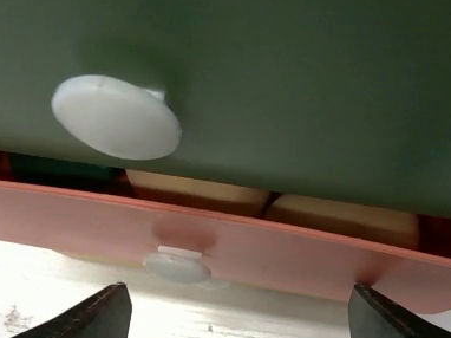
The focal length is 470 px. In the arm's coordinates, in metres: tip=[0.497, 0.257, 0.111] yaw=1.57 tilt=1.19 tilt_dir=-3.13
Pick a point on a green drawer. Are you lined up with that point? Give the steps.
Green drawer: at (335, 67)
Going straight down, the gripper lands at: (246, 334)
Offset right in the image ~ 0.018 m
Offset up in the image ~ 0.013 m
Image right, in the arm's axes = (cos(yaw), sin(yaw)) = (cos(1.57), sin(1.57)) = (0.001, 1.000)
Image up, in the arm's axes = (-sin(yaw), cos(yaw)) = (-1.000, 0.001)
Move = offset right * image right + offset up * image up = 0.018 * (0.001, 1.000) + 0.013 * (-1.000, 0.001) = (-0.013, 0.018) m
Target = tip + move = (0.497, 0.257) + (-0.013, 0.018) = (0.484, 0.275) m
Length of the move = sqrt((-0.013)**2 + 0.018**2) = 0.022 m
Lined up (within 0.02 m)? 0.022 >= 0.02, so no
